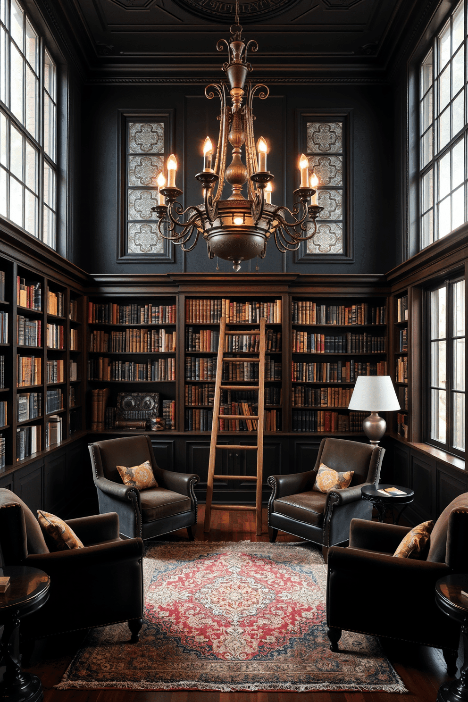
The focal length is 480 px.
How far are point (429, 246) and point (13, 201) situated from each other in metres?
3.49

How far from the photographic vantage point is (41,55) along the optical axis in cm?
458

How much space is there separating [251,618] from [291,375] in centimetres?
279

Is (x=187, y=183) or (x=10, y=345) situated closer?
(x=10, y=345)

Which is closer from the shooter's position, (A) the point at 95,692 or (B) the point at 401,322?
(A) the point at 95,692

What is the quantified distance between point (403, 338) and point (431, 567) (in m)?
3.06

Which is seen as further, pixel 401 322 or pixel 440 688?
pixel 401 322

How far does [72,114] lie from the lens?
5.25 m

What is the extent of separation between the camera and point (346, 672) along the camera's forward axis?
2.45 meters

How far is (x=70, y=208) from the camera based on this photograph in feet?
17.2

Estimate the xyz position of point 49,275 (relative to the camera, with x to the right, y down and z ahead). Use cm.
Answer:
(-165, -68, 432)

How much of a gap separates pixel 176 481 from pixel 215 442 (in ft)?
2.00

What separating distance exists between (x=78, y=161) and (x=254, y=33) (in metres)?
2.34

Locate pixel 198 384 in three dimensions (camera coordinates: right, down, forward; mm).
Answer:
(-400, 379, 5430)

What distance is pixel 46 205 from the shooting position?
493cm

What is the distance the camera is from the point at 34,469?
399cm

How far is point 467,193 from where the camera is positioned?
154 inches

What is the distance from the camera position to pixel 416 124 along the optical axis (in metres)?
5.05

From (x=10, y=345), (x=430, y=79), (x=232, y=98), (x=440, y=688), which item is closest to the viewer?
(x=440, y=688)

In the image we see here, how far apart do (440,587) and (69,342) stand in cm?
392

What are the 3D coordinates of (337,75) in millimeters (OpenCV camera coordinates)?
(1185, -3151, 5535)

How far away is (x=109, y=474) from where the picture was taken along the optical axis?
424cm

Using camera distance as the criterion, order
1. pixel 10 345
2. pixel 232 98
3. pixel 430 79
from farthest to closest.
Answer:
pixel 430 79 → pixel 10 345 → pixel 232 98
